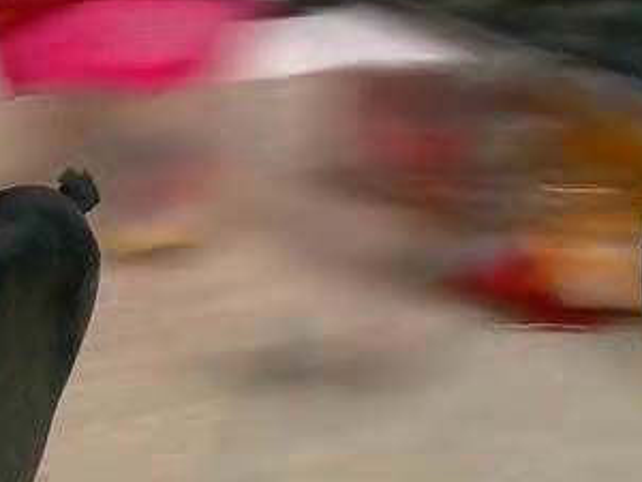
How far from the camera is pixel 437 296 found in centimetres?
24.0

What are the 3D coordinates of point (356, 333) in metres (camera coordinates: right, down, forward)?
(0.009, 0.023, 0.227)

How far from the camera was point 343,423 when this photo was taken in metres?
0.196

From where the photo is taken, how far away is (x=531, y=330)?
22.4 centimetres

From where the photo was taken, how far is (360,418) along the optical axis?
198 mm

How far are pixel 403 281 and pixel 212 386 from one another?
0.219ft

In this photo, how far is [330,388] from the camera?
20.7cm

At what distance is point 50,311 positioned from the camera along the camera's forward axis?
0.086 metres

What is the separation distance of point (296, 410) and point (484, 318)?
0.195ft

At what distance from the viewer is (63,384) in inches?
3.68

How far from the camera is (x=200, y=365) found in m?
0.215

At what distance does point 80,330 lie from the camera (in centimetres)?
9.7

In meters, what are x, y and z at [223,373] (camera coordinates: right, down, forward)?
(-0.023, 0.031, 0.212)

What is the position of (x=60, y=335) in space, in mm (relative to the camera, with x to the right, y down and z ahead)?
(-27, 10, 91)

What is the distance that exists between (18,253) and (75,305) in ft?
0.056
